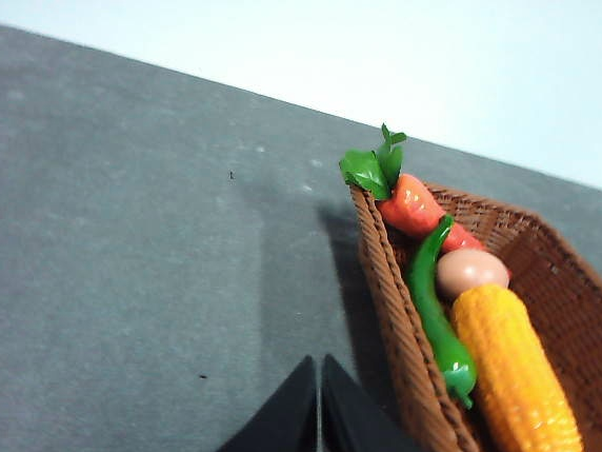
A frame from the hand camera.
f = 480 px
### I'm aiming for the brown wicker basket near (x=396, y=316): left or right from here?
To center on the brown wicker basket near (x=396, y=316), the arm must translate right.

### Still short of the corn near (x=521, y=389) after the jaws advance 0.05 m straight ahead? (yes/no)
yes

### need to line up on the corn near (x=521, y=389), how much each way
Relative to where the gripper currently aims, the corn near (x=521, y=389) lies 0.107 m right and 0.087 m down.

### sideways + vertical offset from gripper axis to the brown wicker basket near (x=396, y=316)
To center the brown wicker basket near (x=396, y=316) on the tool axis, the gripper moves 0.041 m right and 0.052 m down.

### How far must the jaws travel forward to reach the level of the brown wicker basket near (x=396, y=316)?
The forward offset of the brown wicker basket near (x=396, y=316) from the gripper's fingertips along the gripper's pointing direction is 0.125 m.

